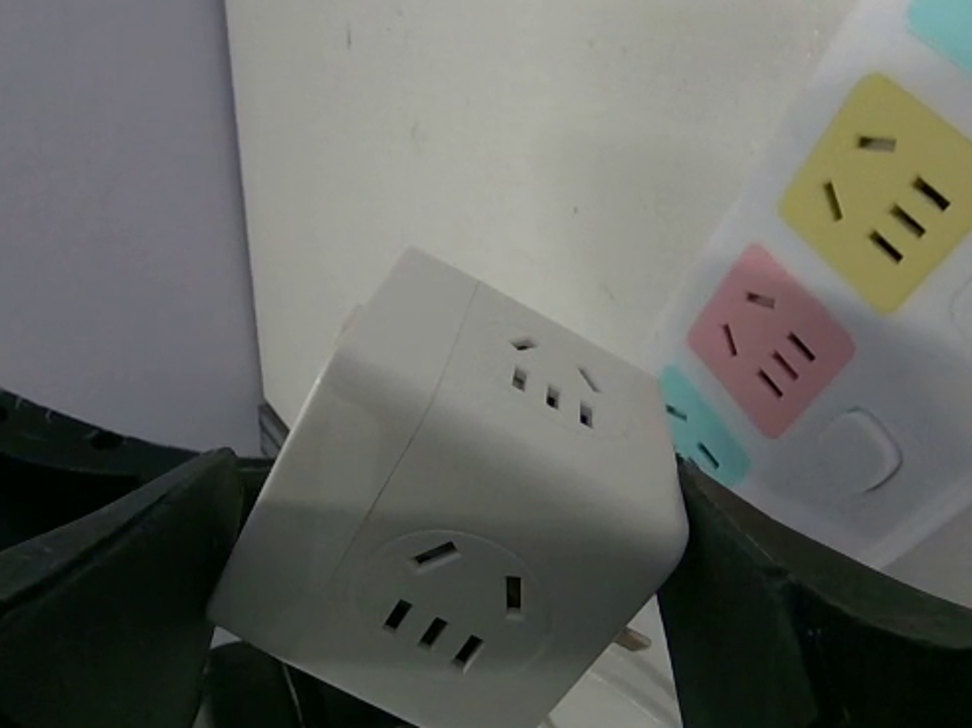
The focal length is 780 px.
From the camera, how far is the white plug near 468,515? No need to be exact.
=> 11 cm
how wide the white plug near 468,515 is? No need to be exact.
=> 6 cm
